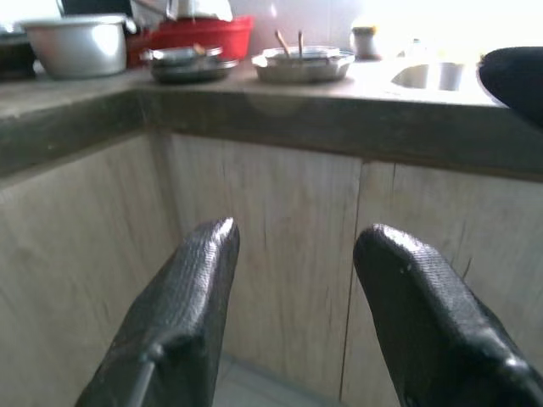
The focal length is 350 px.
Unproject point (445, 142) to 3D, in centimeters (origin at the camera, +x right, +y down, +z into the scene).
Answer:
(22.4, -7.7, 44.8)

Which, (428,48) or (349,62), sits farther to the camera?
(428,48)

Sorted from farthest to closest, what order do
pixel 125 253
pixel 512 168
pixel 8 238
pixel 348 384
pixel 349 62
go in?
pixel 348 384 → pixel 125 253 → pixel 349 62 → pixel 8 238 → pixel 512 168

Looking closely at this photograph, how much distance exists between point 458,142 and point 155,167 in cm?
56.3

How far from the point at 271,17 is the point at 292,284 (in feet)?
2.573

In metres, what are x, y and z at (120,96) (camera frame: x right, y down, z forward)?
(-0.276, -0.191, 0.619)

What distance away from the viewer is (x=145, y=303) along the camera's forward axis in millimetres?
63

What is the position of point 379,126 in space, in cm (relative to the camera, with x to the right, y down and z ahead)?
(14.6, -10.5, 47.8)

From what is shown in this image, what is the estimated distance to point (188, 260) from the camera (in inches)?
2.82

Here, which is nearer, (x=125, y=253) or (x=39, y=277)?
(x=39, y=277)

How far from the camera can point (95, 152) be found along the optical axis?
0.593 m

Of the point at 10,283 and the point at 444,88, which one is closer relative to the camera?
the point at 10,283

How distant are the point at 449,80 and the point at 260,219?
58.0 centimetres

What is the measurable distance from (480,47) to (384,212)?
1.964ft

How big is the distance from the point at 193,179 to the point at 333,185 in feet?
1.017

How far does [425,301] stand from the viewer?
0.065 metres

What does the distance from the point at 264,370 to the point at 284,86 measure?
77.4 cm

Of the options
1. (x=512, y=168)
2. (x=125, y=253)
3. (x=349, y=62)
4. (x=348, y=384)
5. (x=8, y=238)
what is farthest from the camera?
(x=348, y=384)

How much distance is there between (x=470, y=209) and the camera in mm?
486

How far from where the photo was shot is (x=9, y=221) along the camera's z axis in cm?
49.6

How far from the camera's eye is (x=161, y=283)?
0.066 m

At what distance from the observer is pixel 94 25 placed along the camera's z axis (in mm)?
768

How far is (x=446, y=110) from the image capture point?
431 mm
